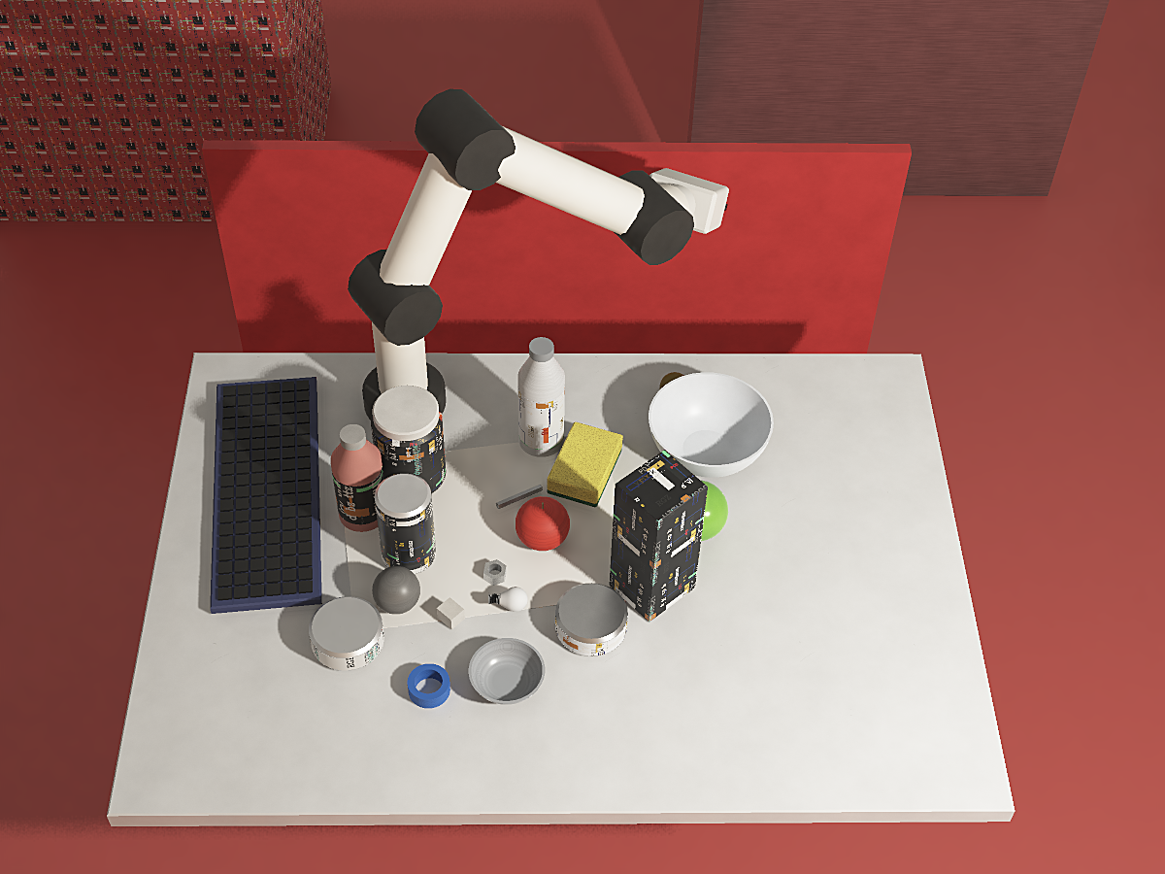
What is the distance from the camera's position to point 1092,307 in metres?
3.403

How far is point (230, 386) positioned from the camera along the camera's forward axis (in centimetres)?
213.5

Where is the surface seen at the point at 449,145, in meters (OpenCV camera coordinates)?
(-0.151, -0.331, 1.844)

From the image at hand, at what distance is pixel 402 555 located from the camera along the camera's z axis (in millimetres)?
1931

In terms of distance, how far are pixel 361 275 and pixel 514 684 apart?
52.7 centimetres

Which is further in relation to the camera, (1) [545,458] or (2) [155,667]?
(1) [545,458]

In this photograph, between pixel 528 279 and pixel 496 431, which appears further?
pixel 528 279

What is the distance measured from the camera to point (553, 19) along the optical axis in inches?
157.91

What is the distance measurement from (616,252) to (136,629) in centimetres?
110.2

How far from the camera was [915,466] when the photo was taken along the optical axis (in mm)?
2093

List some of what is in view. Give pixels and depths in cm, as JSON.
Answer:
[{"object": "sponge", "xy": [584, 464], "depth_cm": 204.4}]

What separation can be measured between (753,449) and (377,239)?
708 millimetres

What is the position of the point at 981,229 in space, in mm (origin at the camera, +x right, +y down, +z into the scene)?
(870, -452, 3550)

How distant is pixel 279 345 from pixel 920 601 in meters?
1.157

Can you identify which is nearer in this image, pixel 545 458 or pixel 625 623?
pixel 625 623

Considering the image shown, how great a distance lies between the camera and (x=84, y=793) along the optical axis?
8.651 ft

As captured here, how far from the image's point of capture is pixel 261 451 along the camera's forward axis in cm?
206.6

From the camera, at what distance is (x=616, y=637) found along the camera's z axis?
1883 millimetres
